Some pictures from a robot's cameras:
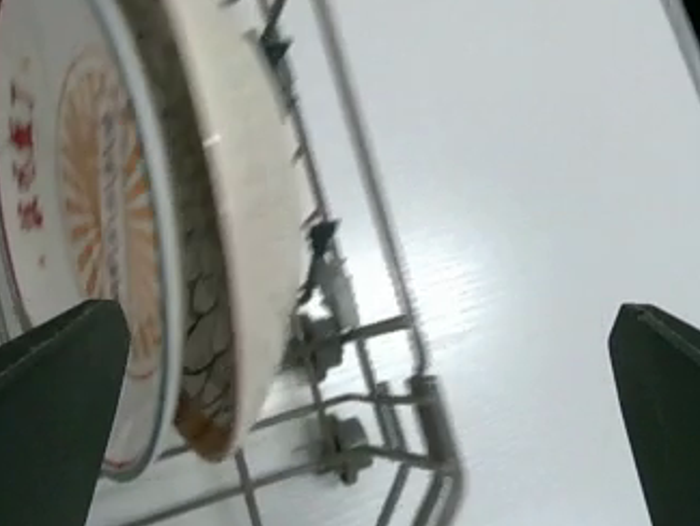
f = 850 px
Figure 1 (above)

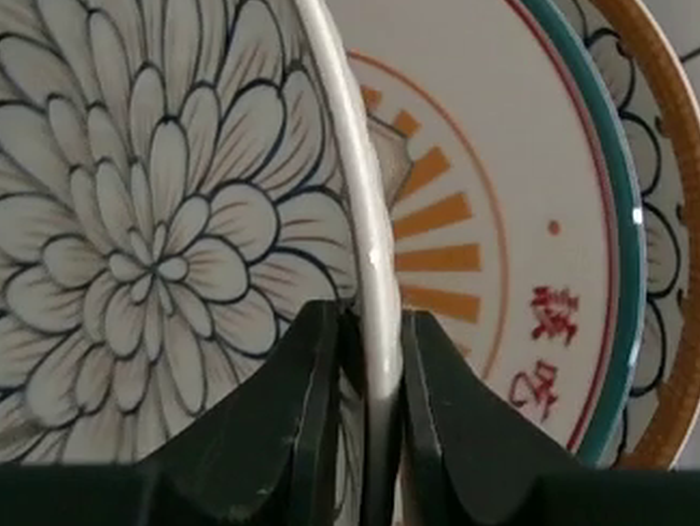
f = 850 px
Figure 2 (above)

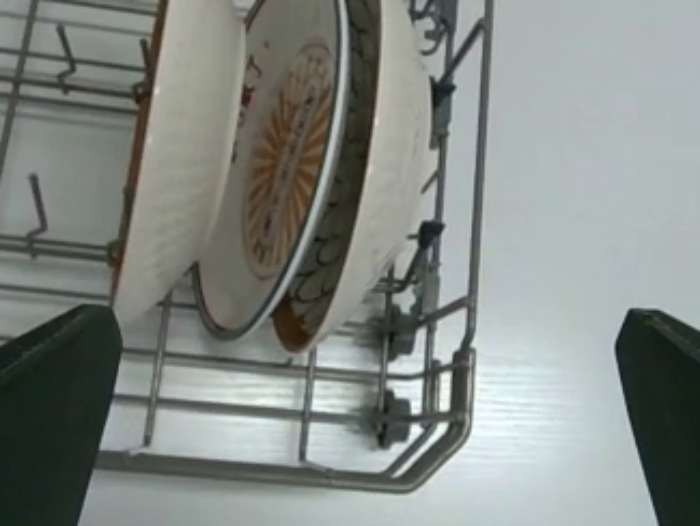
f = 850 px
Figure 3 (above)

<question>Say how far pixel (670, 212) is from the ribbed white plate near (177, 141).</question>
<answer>40.1 centimeters</answer>
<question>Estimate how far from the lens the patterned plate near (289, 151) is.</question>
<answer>40.0 centimeters</answer>
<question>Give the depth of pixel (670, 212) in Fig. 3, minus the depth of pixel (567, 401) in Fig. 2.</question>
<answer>39.4 centimeters</answer>
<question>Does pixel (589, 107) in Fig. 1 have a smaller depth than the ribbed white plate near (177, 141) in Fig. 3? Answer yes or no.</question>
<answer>No</answer>
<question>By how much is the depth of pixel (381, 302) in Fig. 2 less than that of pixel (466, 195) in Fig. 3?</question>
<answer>46.0 centimeters</answer>
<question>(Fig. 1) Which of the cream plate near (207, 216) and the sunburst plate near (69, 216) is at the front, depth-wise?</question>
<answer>The cream plate</answer>
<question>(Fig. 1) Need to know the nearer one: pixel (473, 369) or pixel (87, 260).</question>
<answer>Pixel (87, 260)</answer>
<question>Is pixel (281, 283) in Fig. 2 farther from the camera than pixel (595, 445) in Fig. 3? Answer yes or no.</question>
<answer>No</answer>
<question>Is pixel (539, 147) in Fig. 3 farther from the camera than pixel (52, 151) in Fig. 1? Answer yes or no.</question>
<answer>Yes</answer>
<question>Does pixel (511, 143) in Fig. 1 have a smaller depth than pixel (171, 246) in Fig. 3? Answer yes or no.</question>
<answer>No</answer>
